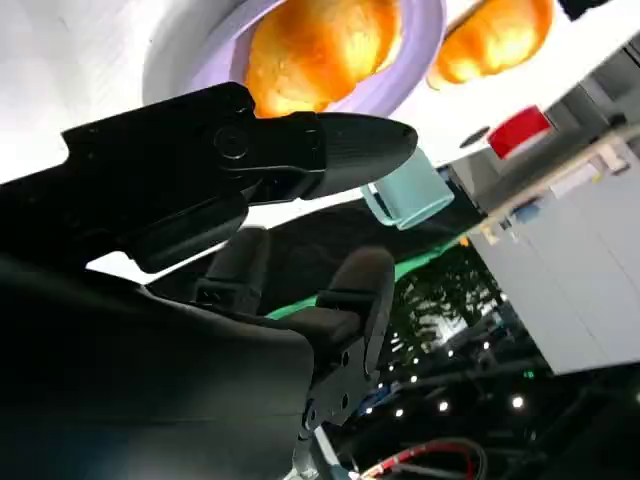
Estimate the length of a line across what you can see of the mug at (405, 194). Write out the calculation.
Actual span ≈ 9.2 cm
Edges: (375, 216), (437, 173)
Span in pixels = sqrt((437 - 375)^2 + (216 - 173)^2) = 75 px
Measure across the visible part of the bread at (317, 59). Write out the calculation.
Actual span ≈ 8.3 cm
Edges: (249, 59), (392, 59)
Span in pixels = 392 - 249 = 143 px
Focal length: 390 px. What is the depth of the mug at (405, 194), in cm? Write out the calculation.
Depth = focal length * actual span / span in pixels = 390 * 9.2 / 75 = 47.8 cm
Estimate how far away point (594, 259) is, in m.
1.937
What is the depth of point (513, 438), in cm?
414.9
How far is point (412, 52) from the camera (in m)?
0.289
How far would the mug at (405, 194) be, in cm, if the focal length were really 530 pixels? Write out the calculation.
Depth = focal length * actual span / span in pixels = 530 * 9.2 / 75 = 65.0 cm
